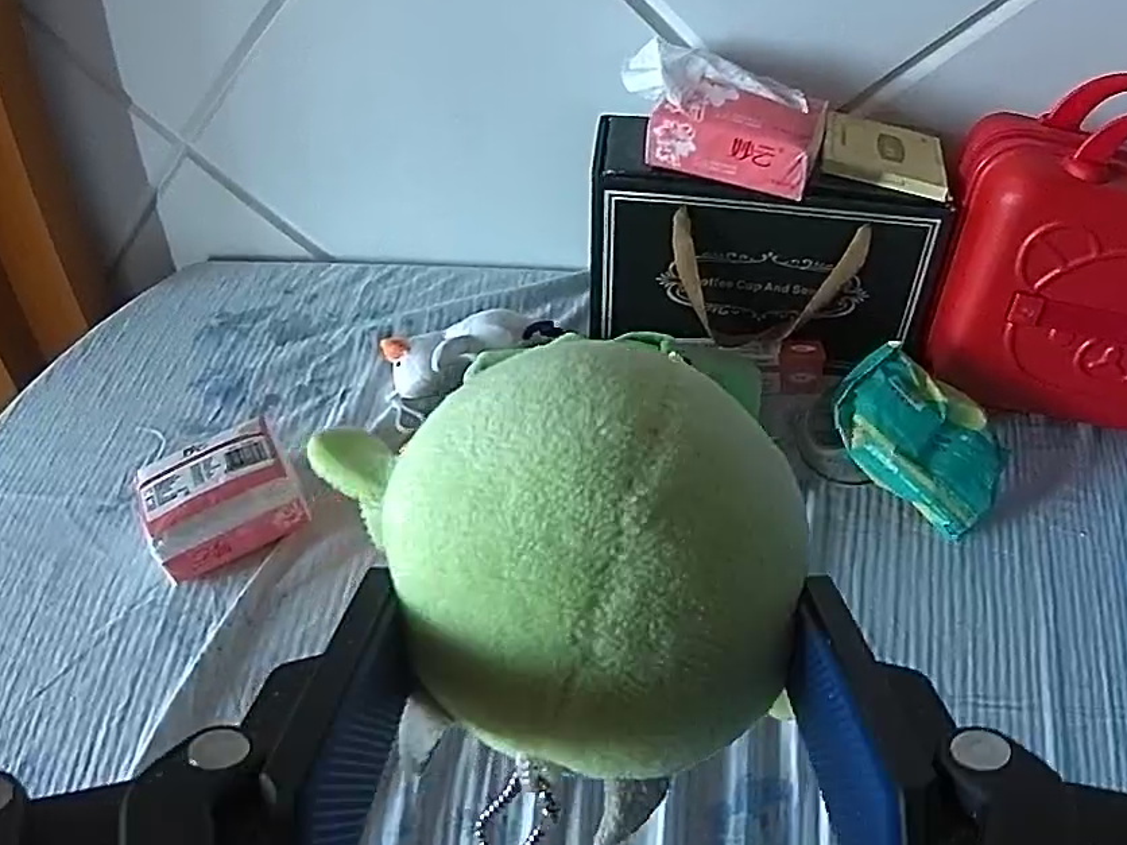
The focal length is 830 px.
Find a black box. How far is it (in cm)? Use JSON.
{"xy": [769, 254], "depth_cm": 63.2}
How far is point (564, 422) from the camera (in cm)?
10.9
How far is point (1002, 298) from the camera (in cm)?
59.2
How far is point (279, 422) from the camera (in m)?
0.668
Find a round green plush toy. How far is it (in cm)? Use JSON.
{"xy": [589, 534], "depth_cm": 10.0}
